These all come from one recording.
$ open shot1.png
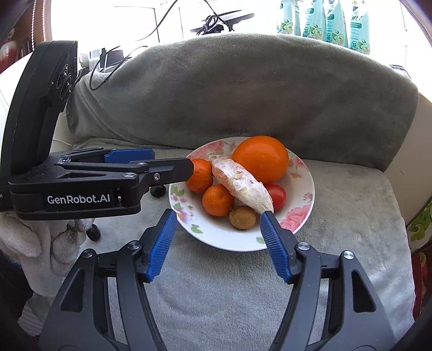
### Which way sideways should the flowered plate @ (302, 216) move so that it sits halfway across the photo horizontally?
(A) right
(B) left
B

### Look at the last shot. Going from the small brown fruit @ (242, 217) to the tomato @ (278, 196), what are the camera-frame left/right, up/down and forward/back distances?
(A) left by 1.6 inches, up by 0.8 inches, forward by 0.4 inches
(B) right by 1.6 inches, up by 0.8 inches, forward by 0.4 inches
B

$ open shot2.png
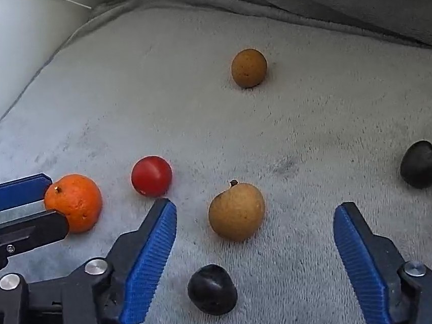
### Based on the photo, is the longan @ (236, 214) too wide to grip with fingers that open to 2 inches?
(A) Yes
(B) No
B

